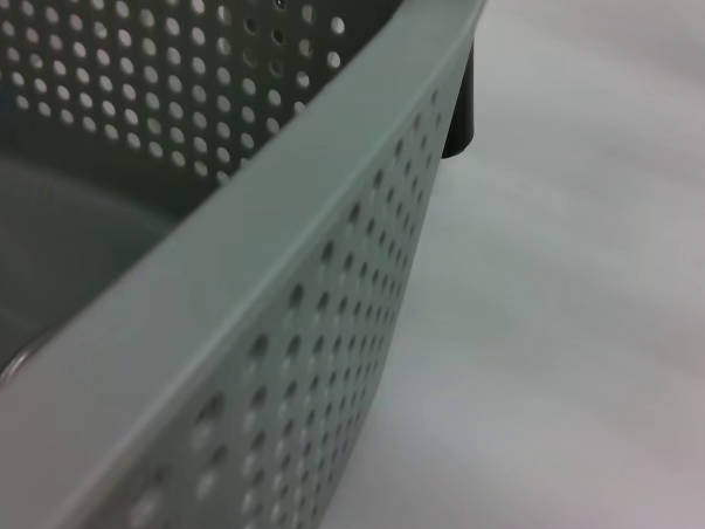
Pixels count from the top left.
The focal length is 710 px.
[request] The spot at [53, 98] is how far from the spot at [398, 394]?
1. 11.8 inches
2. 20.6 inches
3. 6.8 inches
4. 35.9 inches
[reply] 3. 6.8 inches
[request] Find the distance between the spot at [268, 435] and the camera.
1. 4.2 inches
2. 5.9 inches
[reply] 1. 4.2 inches
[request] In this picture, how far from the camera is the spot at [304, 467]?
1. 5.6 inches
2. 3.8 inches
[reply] 1. 5.6 inches
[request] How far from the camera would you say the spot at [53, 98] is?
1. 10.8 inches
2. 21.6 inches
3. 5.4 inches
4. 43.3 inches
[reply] 1. 10.8 inches
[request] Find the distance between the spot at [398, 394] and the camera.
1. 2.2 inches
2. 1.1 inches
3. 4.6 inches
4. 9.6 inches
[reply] 4. 9.6 inches
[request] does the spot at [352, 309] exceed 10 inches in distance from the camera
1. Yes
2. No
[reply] 2. No
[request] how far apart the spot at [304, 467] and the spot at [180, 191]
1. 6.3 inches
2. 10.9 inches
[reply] 1. 6.3 inches
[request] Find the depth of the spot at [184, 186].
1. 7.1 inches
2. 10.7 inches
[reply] 2. 10.7 inches
